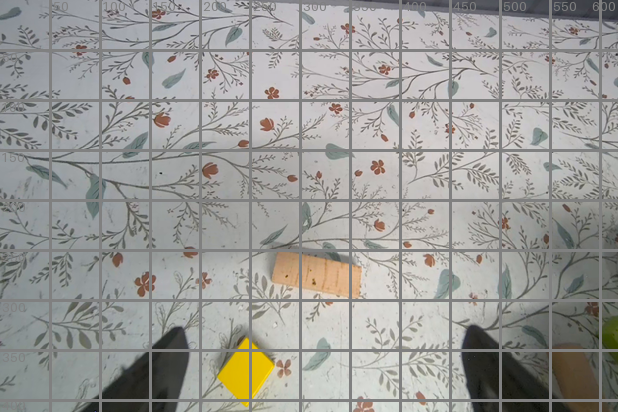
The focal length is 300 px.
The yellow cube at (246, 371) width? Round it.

Approximately 3 cm.

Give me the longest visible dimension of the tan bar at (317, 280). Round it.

Around 8 cm, longest side.

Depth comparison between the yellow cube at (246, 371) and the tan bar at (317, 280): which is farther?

The tan bar is deeper.

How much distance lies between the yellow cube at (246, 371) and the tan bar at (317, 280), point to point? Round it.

8 cm

